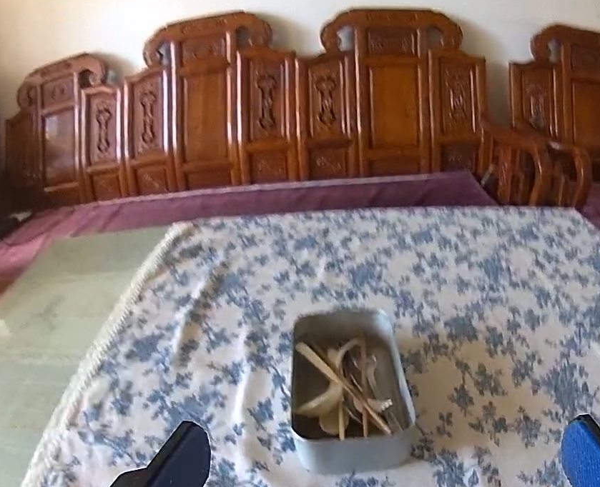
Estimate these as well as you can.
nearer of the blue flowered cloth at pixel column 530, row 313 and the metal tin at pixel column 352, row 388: The metal tin.
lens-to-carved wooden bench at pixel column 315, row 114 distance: 1.6 m.
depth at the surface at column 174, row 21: 1.6 m.
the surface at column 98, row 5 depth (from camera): 1.5 m.
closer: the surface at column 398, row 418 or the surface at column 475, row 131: The surface at column 398, row 418.
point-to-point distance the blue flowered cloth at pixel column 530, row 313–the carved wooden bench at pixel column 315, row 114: 1.2 m.
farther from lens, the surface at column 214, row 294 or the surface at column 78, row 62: The surface at column 78, row 62.
